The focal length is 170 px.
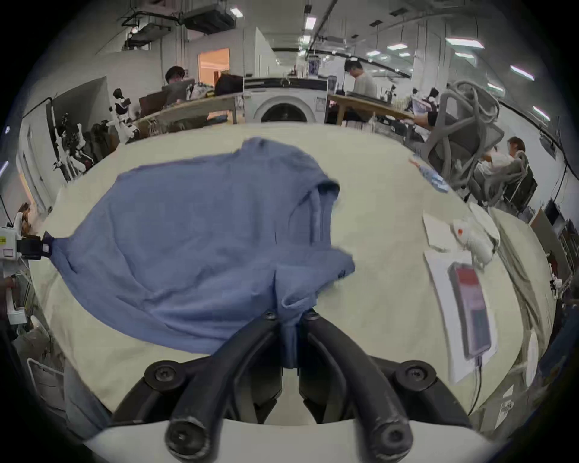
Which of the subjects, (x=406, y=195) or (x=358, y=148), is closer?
(x=406, y=195)

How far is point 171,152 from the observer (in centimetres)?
52.8

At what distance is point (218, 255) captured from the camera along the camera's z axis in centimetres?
20.6

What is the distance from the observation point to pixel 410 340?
142 mm

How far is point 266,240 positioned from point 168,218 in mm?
170

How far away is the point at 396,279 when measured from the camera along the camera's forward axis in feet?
0.654

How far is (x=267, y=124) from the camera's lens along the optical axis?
2.652 ft

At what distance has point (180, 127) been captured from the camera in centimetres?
131.5

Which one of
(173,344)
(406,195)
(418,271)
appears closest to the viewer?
(173,344)

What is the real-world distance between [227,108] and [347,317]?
4.788 feet

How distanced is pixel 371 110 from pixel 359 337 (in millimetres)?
1410

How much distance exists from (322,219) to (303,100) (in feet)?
3.733

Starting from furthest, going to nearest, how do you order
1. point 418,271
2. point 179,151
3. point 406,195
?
point 179,151, point 406,195, point 418,271

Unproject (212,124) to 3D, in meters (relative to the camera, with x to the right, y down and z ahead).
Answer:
(-0.809, -1.135, 1.465)

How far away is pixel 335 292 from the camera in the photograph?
0.621 ft

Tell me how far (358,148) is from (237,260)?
59.3cm

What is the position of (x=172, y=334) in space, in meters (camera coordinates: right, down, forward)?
(-0.121, 0.106, 0.129)

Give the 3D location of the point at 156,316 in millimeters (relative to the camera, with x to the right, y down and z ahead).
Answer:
(-143, 90, 132)

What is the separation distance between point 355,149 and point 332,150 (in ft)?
0.341

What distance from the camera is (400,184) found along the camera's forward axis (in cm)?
38.7

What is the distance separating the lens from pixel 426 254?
0.746ft

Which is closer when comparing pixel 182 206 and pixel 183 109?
pixel 182 206

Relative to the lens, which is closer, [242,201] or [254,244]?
[254,244]
